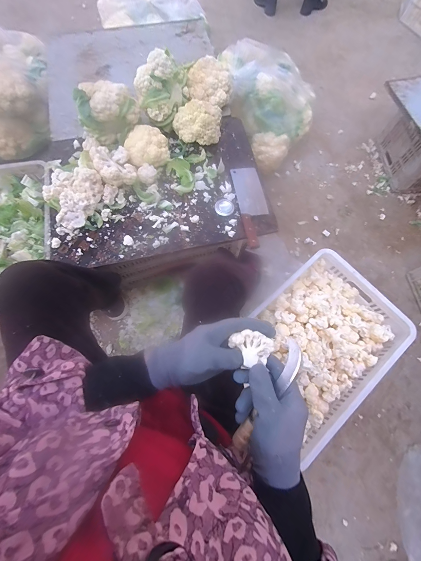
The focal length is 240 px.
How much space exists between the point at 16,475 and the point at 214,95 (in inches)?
41.40

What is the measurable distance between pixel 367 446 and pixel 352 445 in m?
0.047

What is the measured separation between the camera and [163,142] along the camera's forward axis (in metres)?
0.776

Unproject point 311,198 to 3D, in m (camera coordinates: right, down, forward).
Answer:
(0.492, -0.398, 1.163)

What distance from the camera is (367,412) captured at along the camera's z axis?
0.880 m

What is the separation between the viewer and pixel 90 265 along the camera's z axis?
716 mm

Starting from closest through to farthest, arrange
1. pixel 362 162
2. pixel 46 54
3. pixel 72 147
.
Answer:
pixel 72 147 → pixel 46 54 → pixel 362 162

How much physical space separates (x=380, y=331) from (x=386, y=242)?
1.981 ft

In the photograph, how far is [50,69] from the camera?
39.69 inches

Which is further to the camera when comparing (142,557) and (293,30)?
(293,30)

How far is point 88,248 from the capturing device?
73.3 cm

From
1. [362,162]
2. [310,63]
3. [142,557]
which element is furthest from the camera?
[310,63]

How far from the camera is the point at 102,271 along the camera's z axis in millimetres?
759

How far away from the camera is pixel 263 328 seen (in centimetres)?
36.2

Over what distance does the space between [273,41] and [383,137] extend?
114.1 cm

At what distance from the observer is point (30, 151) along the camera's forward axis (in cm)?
109.0

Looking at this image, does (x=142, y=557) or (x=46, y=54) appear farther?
(x=46, y=54)

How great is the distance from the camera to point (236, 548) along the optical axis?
200mm

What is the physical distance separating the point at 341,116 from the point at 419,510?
1.739m

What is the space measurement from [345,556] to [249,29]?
111.99 inches

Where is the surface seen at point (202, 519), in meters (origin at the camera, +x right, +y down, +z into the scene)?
(-0.007, 0.217, 0.218)

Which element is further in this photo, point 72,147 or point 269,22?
point 269,22

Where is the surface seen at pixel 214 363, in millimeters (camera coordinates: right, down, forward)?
(5, 116, 332)
